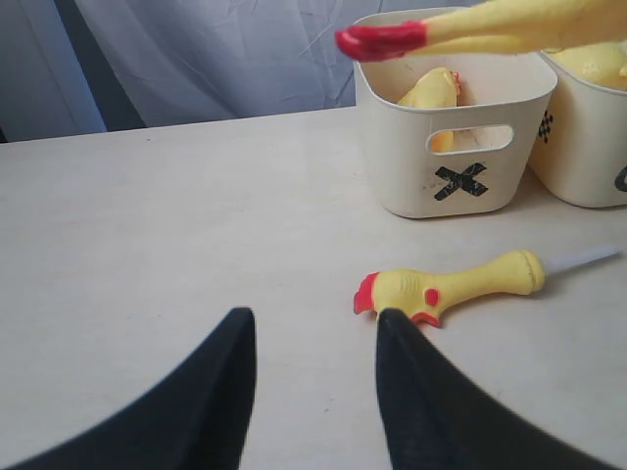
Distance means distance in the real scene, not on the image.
1. Measure how far the spot at [114, 237] and the spot at [211, 176] are from each other. No need to be exact.
Best guess: 6in.
2. Work out how far the spot at [619, 372] is from the camera's viewpoint. No need to be exact.
About 15in from the camera.
3. Length of the straight line joining the spot at [373, 188] and the spot at [619, 372]? No need to be exact.
Just about 11in.
4. How far is the spot at [64, 215] away from the spot at [456, 297]? No need to be exact.
~18in
5. What distance is the spot at [211, 176] from the camera at? No need to be exact.
Depth: 24in.
